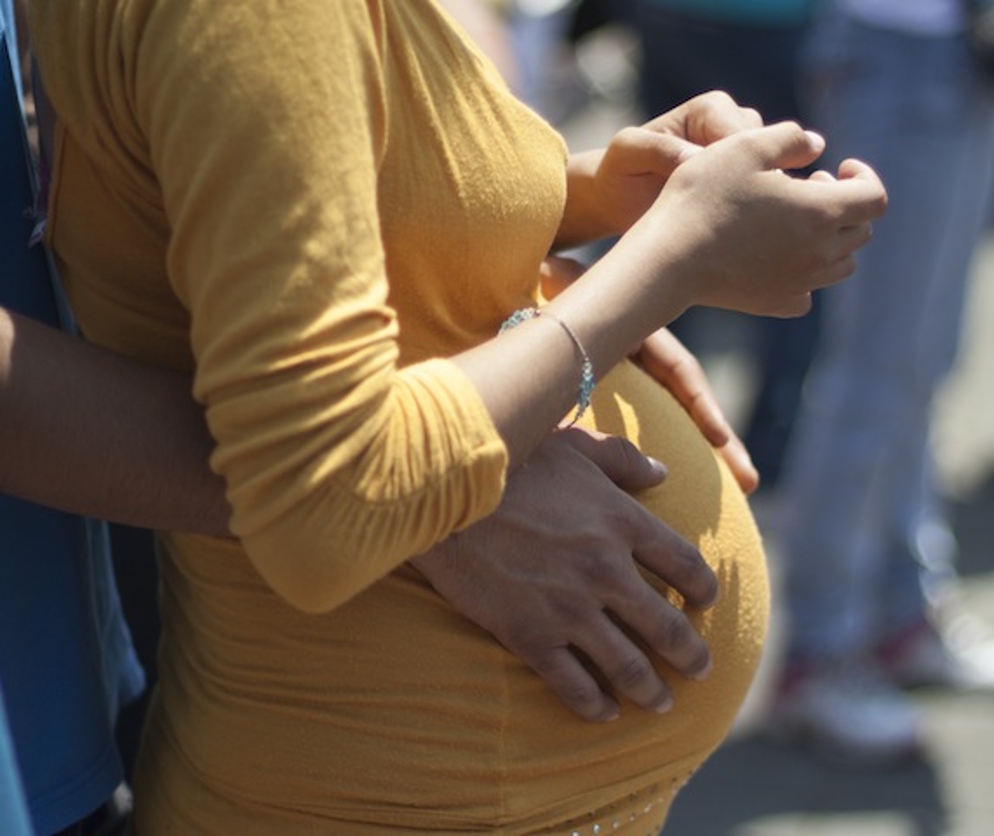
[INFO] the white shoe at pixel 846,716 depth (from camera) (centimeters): 338.1
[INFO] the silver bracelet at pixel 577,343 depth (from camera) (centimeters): 161.9
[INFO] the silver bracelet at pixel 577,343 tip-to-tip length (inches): 2.7
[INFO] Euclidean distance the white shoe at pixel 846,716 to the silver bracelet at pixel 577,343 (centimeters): 185.7
